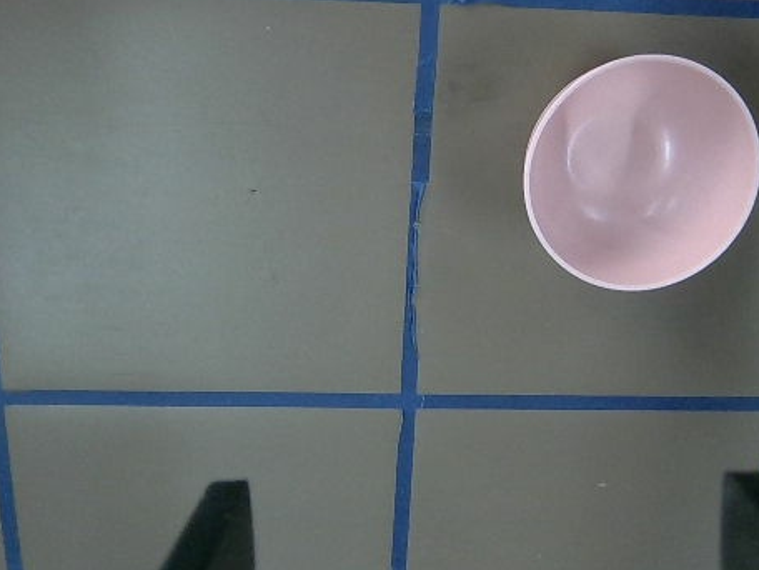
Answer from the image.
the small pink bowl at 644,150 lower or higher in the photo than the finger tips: higher
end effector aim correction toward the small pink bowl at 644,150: 0.107 m right; 0.065 m up
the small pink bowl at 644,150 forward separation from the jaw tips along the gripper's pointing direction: 0.275 m
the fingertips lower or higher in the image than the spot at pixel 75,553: higher
